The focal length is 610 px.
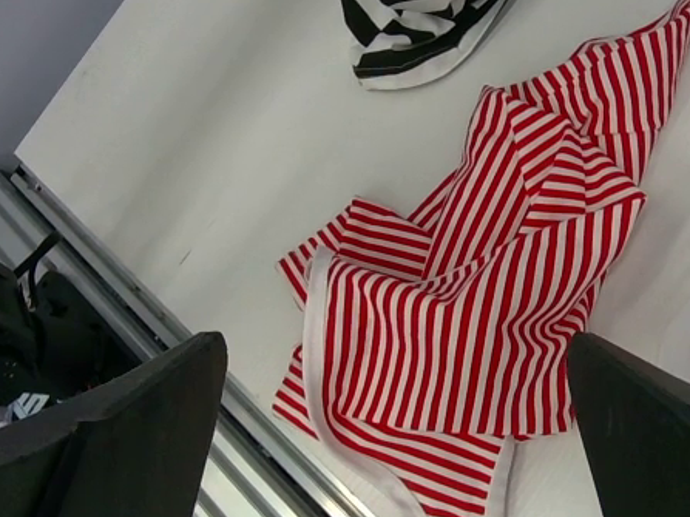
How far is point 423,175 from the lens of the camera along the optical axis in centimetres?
44.3

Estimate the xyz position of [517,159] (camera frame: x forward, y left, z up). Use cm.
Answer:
(37.9, -11.1, 6.3)

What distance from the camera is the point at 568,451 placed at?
34.7 cm

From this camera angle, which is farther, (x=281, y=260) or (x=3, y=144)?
(x=3, y=144)

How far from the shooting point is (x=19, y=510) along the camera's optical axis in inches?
2.90

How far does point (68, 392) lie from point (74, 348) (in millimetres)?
38

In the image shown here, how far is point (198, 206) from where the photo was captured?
533 mm

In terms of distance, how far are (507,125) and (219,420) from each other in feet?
0.979

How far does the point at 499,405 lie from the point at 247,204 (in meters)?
0.275

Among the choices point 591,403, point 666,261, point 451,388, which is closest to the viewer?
point 591,403

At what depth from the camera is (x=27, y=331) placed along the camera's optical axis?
1.429 ft

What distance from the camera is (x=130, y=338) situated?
520mm

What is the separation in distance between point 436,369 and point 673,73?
0.765 feet

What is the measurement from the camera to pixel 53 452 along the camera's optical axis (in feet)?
0.269

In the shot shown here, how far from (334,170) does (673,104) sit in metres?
0.248

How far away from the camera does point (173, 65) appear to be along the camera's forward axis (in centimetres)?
60.0

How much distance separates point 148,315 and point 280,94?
0.219 meters

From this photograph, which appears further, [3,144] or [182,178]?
[3,144]

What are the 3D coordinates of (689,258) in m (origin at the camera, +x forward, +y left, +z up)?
(0.346, -0.208, 0.000)

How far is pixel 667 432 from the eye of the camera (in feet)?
0.297

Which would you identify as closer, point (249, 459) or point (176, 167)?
point (249, 459)

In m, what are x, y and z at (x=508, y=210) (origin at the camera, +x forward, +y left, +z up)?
(0.382, -0.105, 0.031)

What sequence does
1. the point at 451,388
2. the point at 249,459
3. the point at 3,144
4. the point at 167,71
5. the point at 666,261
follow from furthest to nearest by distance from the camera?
the point at 3,144
the point at 167,71
the point at 249,459
the point at 666,261
the point at 451,388
